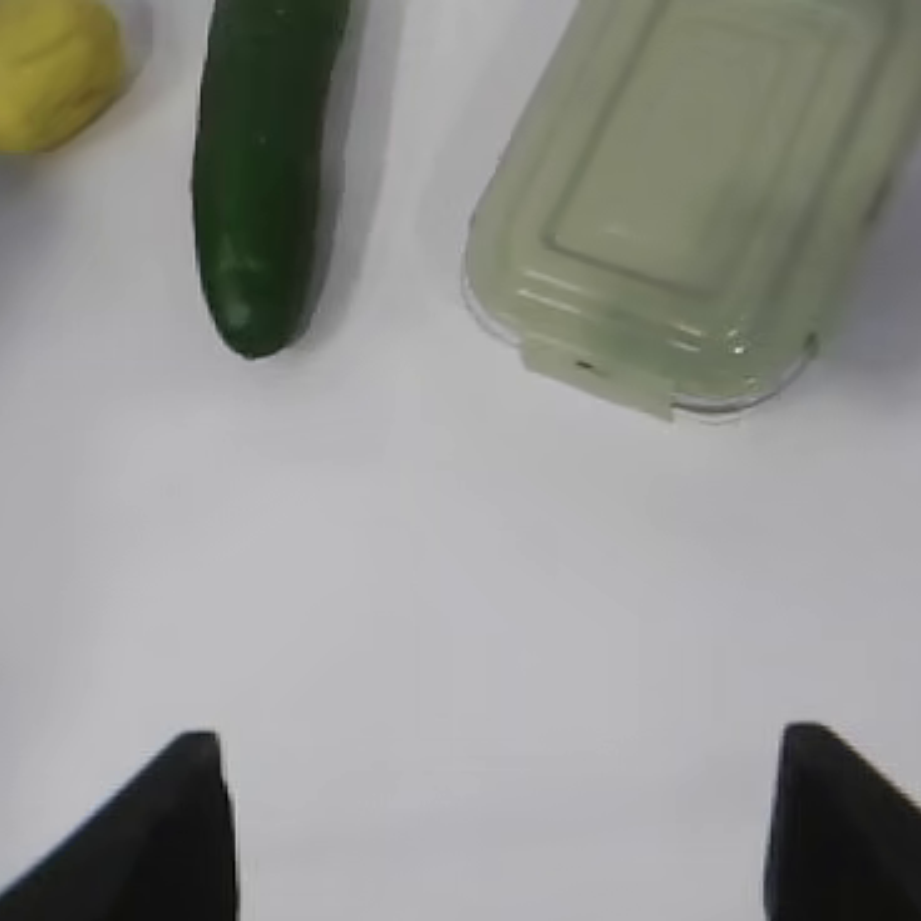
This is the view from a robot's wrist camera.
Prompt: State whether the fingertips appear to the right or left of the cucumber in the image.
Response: right

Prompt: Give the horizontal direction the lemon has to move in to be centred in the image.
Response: right

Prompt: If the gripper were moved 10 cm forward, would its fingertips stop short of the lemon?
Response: Yes

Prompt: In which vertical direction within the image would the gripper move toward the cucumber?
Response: up

